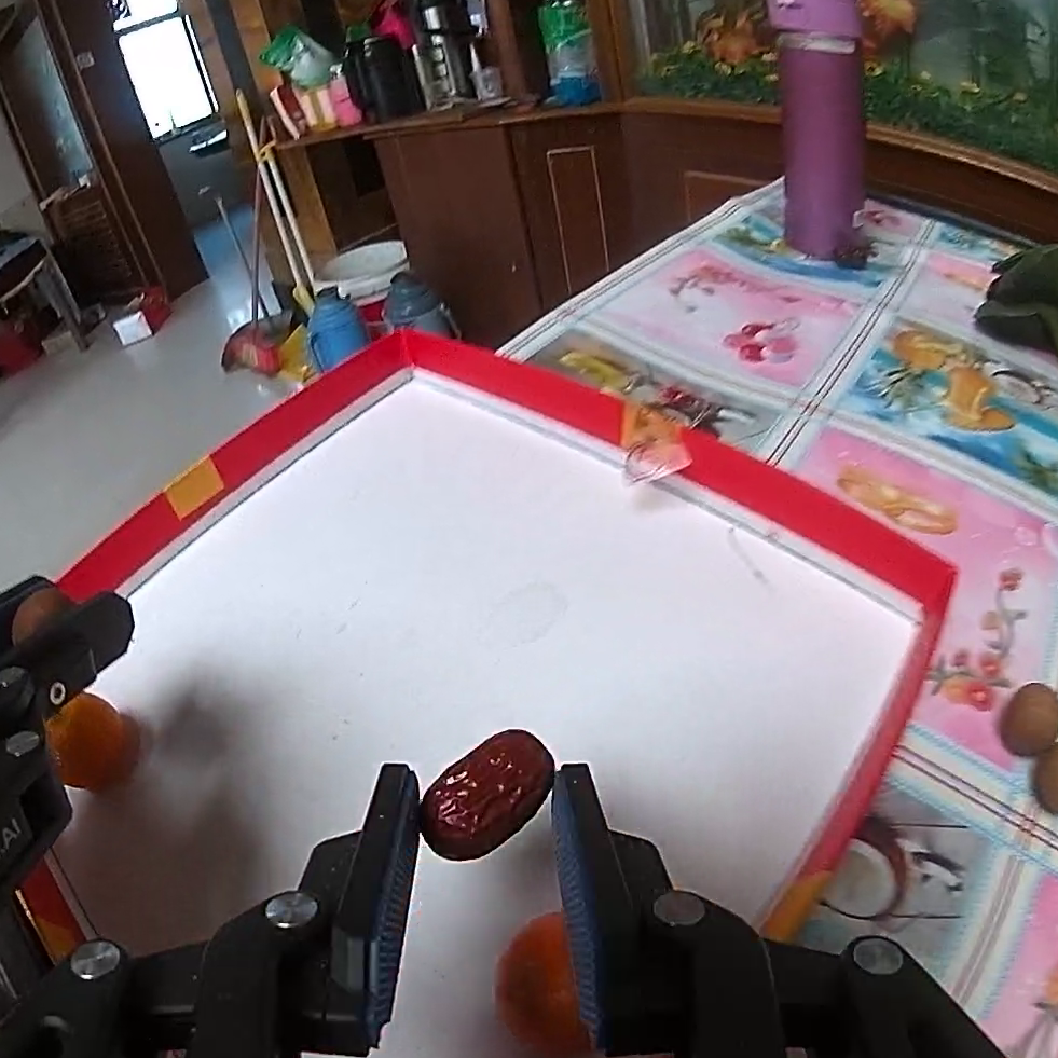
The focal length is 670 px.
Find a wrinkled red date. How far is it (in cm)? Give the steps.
Position in the image: (486, 810)
Edge pixels: (427, 844), (546, 749)
Apparent size = √((546 - 427)² + (844 - 749)²) = 152 px
Real size ≈ 2.8 cm
Distance = focal length · real size / apparent size = 670 · 2.8 / 152 = 12.3 cm
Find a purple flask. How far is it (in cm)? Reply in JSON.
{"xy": [820, 112], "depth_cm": 30.3}
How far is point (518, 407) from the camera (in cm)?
27.7
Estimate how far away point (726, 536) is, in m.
0.225
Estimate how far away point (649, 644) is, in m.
0.202
